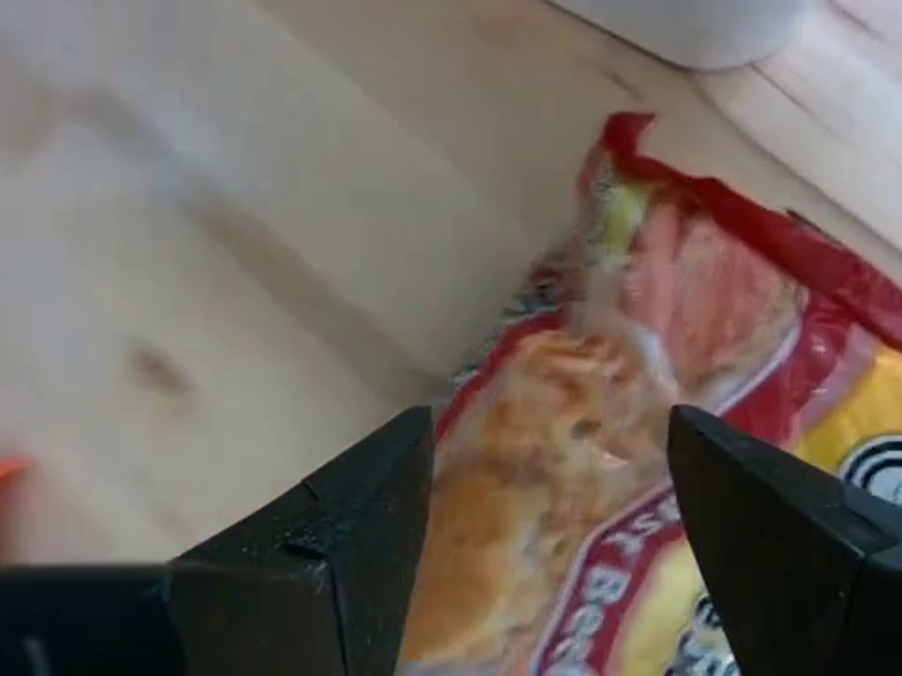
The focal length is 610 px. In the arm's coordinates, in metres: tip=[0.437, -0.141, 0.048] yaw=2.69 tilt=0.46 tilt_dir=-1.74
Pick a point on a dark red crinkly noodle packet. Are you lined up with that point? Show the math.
Dark red crinkly noodle packet: at (654, 432)
Going straight down, the gripper lands at: (566, 437)
Error right in the picture ≈ 0.016 m
Error up in the picture ≈ 0.001 m
Picture right, in the arm's axes = (cos(yaw), sin(yaw)) = (cos(2.69), sin(2.69)) = (-0.900, 0.436)
Picture up, in the arm's axes = (-sin(yaw), cos(yaw)) = (-0.436, -0.900)
Move = error right × picture right + error up × picture up = 0.016 × (-0.900, 0.436) + 0.001 × (-0.436, -0.900) = (-0.015, 0.006) m
Target = tip + move = (0.437, -0.141) + (-0.015, 0.006) = (0.422, -0.135) m
Length of the move = √((-0.015)² + 0.006²) = 0.016 m
Lined up (within 0.02 m)? 0.016 < 0.02, so yes
